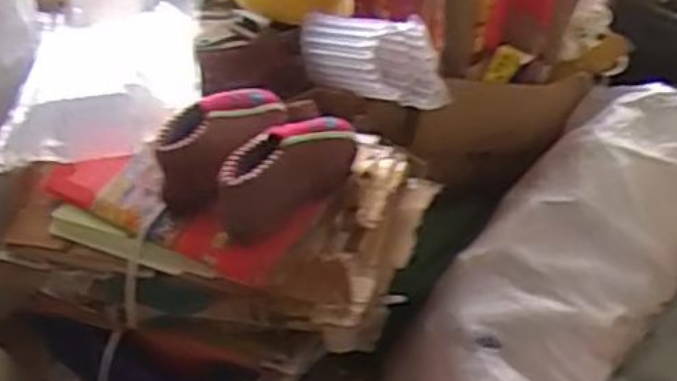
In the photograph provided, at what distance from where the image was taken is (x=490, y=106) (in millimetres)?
1367

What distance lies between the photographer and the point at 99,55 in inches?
55.50

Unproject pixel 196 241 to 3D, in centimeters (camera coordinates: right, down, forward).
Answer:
(-21.5, 7.7, 120.8)

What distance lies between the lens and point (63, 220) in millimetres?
1319

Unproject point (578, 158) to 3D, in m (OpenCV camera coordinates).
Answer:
(0.398, -0.053, 1.373)

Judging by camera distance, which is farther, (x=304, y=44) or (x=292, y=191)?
(x=304, y=44)

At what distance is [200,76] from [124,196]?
26.5 centimetres

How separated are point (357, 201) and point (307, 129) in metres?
0.141

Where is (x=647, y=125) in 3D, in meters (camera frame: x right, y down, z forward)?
(0.548, -0.116, 1.479)

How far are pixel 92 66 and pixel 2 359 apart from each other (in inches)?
20.95

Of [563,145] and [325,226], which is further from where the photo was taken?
[563,145]

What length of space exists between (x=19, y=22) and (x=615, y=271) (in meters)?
1.116

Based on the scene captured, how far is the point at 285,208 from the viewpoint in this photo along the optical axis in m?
1.167

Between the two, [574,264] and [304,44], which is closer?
[574,264]

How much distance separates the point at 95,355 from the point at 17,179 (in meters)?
0.369

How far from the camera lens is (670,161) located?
140.0cm

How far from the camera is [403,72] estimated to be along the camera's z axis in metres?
1.394

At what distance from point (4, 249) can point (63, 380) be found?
304mm

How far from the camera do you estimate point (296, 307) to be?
117.5 cm

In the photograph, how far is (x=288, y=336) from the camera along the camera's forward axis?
4.061 ft

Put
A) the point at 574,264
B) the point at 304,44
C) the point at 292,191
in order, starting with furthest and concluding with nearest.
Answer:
1. the point at 304,44
2. the point at 574,264
3. the point at 292,191

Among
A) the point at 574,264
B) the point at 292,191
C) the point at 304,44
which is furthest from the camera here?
the point at 304,44

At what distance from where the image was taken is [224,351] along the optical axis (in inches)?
50.33
